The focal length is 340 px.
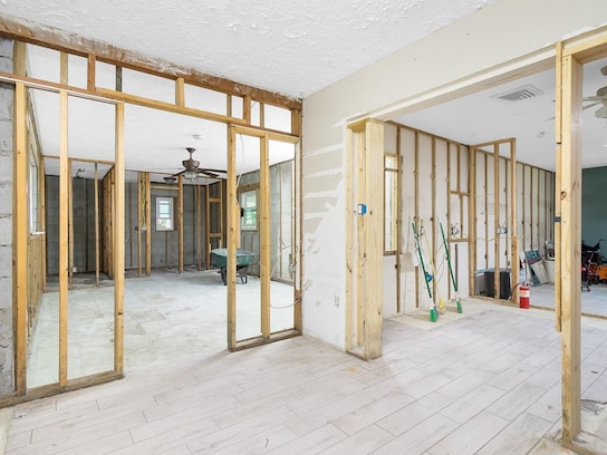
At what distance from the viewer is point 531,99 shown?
3879 millimetres

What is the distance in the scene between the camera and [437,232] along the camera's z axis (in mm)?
5398

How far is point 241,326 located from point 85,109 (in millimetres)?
3287

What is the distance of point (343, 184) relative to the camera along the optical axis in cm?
333

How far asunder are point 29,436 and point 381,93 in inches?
136

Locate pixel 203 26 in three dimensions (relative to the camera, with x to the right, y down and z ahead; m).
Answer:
(-0.72, -1.45, 2.46)

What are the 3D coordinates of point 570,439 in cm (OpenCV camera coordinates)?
(151, 120, 188)

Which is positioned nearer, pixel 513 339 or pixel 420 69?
pixel 420 69

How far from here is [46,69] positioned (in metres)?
3.14

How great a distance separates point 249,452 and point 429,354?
2.08 m

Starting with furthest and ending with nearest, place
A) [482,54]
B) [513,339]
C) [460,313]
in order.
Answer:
[460,313] → [513,339] → [482,54]

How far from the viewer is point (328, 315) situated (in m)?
3.50

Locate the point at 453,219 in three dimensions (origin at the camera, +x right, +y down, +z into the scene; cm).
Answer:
(256, -14, 572)

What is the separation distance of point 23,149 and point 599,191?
11.2 metres

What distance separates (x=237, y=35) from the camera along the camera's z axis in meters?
2.57

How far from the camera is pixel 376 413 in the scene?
7.27ft

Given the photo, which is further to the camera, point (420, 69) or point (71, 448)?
point (420, 69)

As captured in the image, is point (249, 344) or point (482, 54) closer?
point (482, 54)

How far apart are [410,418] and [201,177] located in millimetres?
8119

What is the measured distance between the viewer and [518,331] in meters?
3.97

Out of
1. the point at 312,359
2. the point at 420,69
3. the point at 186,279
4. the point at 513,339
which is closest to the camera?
the point at 420,69

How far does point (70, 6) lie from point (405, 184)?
4165mm

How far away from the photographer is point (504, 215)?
254 inches
